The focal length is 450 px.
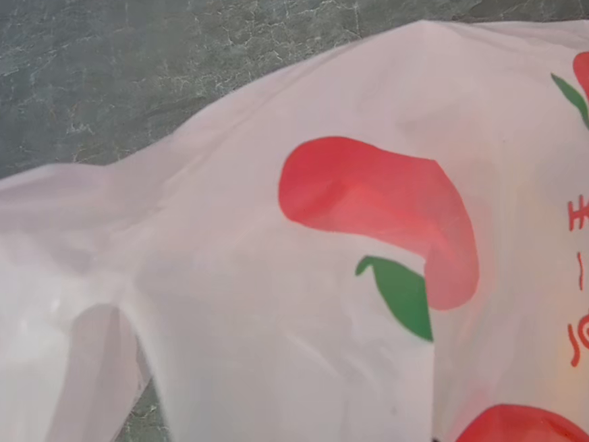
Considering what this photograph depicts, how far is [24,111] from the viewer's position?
550 millimetres

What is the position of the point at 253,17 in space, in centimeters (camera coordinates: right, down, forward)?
(-3.1, -16.9, 42.0)

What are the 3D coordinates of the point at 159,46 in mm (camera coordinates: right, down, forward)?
(-118, -154, 470)

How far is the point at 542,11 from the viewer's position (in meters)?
0.289

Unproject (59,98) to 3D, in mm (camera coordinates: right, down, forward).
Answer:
(-222, -116, 527)

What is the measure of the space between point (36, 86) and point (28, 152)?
0.220 feet

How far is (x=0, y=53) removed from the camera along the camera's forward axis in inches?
23.22

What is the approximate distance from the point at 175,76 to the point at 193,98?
1.30 inches

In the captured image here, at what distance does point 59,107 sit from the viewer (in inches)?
20.64

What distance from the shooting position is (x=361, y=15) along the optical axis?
36.4cm

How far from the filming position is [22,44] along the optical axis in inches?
22.57

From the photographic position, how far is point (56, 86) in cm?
53.3

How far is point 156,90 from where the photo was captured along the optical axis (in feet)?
1.516

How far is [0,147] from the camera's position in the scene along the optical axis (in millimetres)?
560
